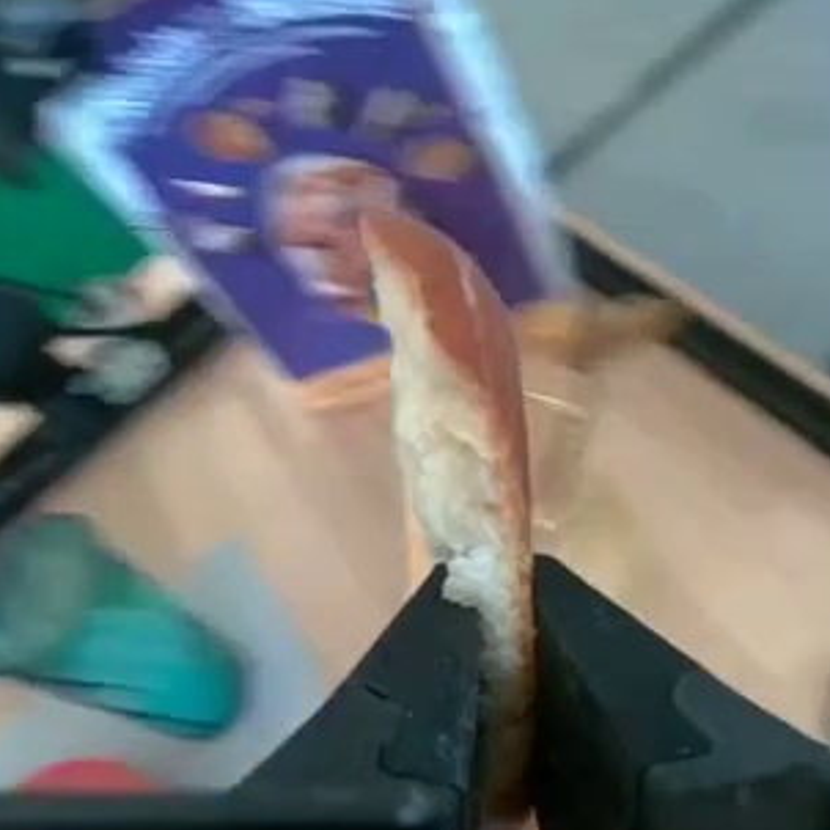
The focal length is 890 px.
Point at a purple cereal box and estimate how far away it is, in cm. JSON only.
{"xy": [295, 97], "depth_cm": 45.5}
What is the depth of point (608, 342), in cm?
56.9
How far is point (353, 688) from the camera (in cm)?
7.3
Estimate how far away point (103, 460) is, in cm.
75.4
